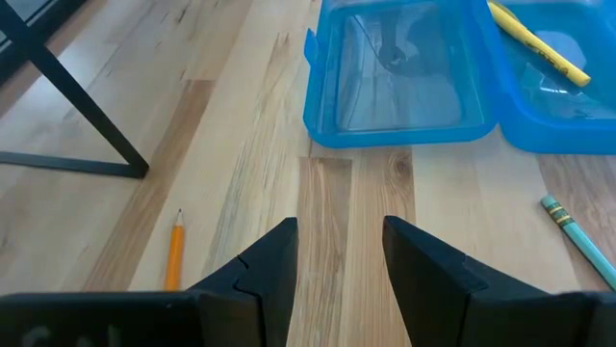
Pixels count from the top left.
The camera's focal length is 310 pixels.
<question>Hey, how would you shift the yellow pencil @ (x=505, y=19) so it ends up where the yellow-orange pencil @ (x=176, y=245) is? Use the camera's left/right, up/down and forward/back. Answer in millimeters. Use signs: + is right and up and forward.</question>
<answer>-276, -196, -93</answer>
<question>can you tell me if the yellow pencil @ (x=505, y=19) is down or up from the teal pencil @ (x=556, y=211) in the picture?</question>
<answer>up</answer>
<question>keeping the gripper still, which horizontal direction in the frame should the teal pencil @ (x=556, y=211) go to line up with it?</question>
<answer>left</answer>
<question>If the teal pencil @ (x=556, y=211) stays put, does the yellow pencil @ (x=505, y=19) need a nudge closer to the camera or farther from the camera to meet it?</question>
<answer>closer</answer>
